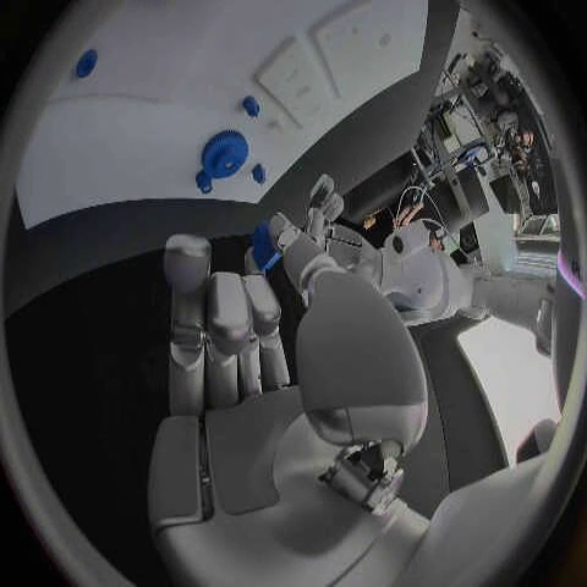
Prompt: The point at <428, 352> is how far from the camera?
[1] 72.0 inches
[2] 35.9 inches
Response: 1

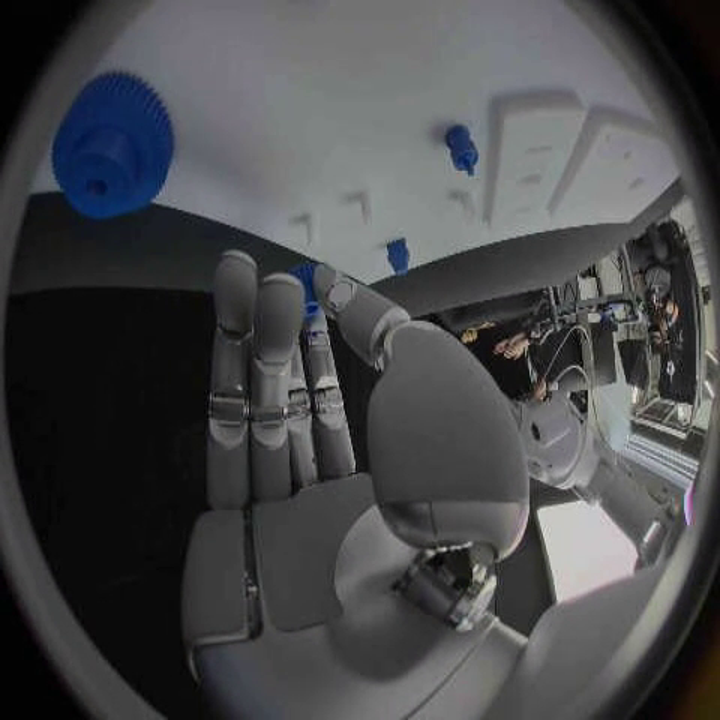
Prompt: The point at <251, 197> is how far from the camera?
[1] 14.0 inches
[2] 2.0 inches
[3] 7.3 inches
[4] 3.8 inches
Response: 4

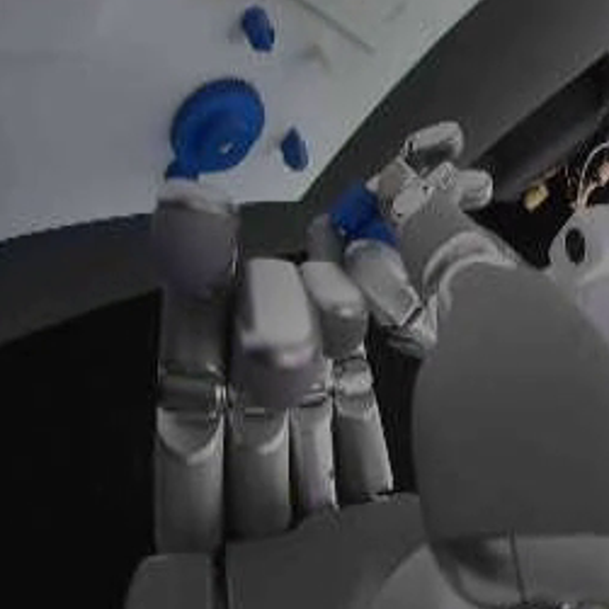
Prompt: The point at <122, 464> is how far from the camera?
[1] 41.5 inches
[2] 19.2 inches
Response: 2

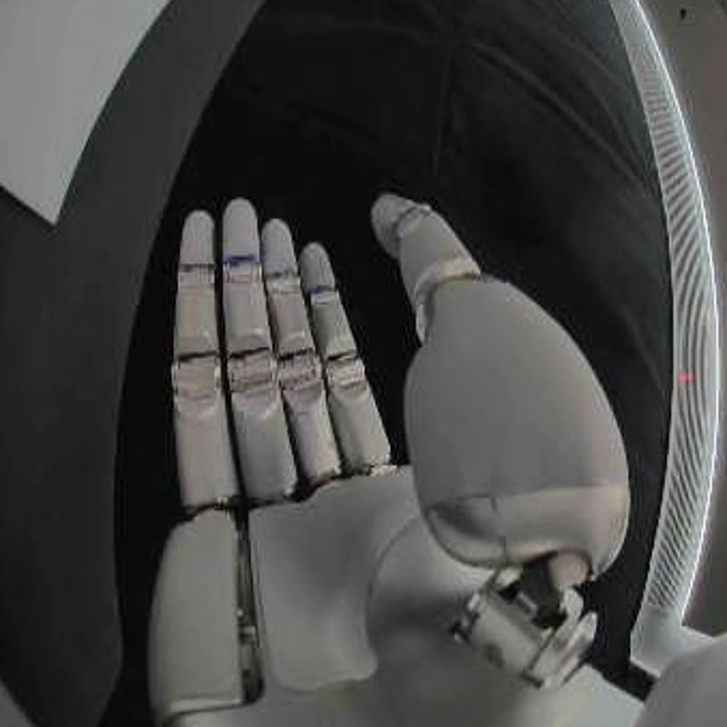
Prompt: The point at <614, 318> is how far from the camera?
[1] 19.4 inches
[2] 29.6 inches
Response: 2

